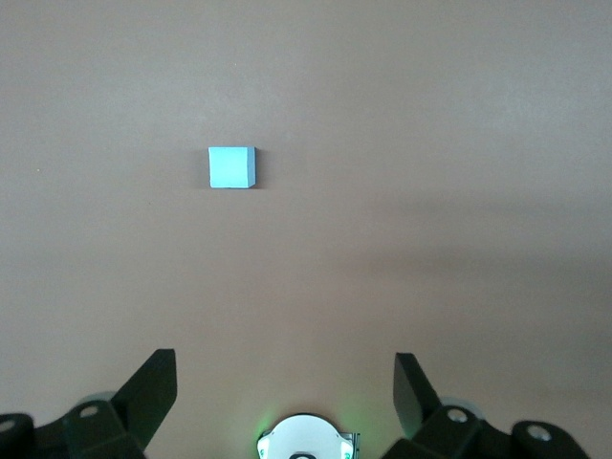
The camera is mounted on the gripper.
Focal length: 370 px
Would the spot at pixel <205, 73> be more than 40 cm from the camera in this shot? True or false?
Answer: True.
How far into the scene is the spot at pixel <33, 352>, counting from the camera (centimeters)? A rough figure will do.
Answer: 70 cm.
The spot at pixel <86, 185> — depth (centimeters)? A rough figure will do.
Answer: 63 cm.
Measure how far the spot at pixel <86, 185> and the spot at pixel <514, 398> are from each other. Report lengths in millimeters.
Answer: 855 mm.
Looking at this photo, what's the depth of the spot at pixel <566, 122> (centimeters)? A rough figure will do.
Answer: 58 cm.
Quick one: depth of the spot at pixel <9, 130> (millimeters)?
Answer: 615 mm.
